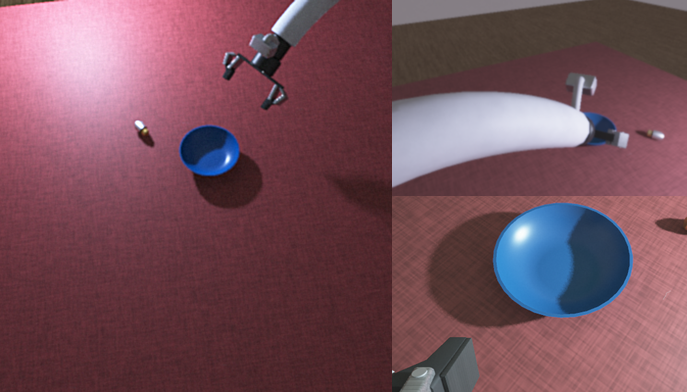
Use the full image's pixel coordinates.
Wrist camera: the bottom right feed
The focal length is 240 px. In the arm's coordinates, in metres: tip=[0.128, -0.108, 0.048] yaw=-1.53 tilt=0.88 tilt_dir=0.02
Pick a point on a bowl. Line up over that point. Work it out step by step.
Bowl: at (563, 260)
Going straight down, the gripper lands at: (576, 385)
Error right in the image ≈ -0.014 m
Error up in the image ≈ 0.131 m
Image right, in the arm's axes = (cos(yaw), sin(yaw)) = (cos(-1.53), sin(-1.53)) = (0.041, -0.999)
Image up, in the arm's axes = (-sin(yaw), cos(yaw)) = (0.999, 0.041)
Move = error right × image right + error up × image up = -0.014 × (0.041, -0.999) + 0.131 × (0.999, 0.041) = (0.130, 0.019) m
Goal = tip + move = (0.128, -0.108) + (0.130, 0.019) = (0.258, -0.089) m
Length of the move = √(0.130² + 0.019²) = 0.131 m
Already lined up (within 0.02 m)? 0.131 ≥ 0.02, so no
